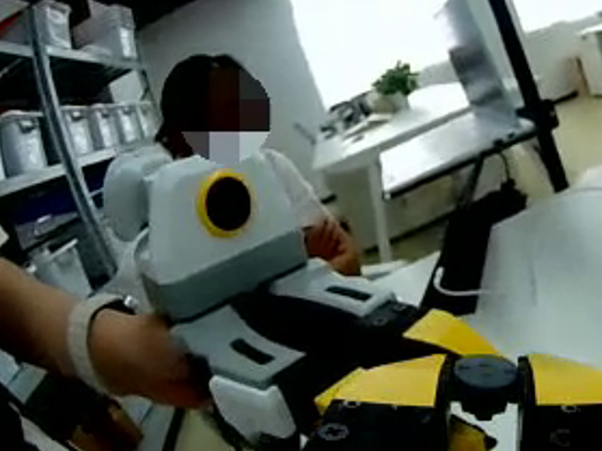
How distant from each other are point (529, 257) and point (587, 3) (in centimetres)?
513.8

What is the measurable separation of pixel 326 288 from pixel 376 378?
104 mm

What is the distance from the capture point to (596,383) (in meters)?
0.079

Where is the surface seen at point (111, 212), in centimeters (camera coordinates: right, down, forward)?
(-8.7, -0.2, 19.4)

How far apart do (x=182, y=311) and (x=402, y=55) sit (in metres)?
4.509

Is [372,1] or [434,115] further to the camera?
[372,1]

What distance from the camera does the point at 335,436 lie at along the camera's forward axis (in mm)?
76

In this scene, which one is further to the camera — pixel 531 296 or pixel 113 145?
pixel 113 145

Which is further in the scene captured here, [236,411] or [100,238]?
[100,238]

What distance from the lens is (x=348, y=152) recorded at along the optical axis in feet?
7.678

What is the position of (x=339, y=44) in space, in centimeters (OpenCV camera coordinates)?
(32.6, -178.8, 432.4)

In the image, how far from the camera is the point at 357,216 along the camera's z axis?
3056 mm

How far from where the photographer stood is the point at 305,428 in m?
0.149

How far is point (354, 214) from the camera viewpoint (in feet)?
10.045

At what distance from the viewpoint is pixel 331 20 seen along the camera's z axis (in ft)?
14.059

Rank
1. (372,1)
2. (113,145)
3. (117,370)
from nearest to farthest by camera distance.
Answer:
1. (117,370)
2. (113,145)
3. (372,1)

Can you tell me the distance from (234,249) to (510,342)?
0.314 m

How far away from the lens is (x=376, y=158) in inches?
84.79

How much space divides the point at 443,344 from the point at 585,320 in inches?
11.96

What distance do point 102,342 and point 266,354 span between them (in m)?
0.134

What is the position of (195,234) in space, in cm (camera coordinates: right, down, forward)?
(-4.4, 0.5, 18.6)

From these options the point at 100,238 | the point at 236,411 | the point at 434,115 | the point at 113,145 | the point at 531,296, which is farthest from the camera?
the point at 113,145

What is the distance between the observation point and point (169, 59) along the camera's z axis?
4671mm
